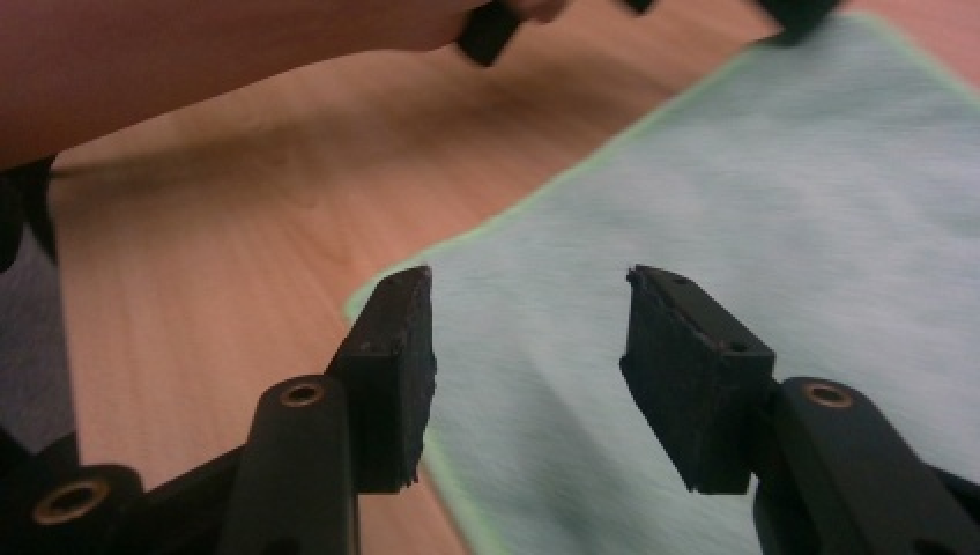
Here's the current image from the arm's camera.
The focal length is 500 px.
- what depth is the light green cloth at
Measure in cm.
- 19.7 centimeters
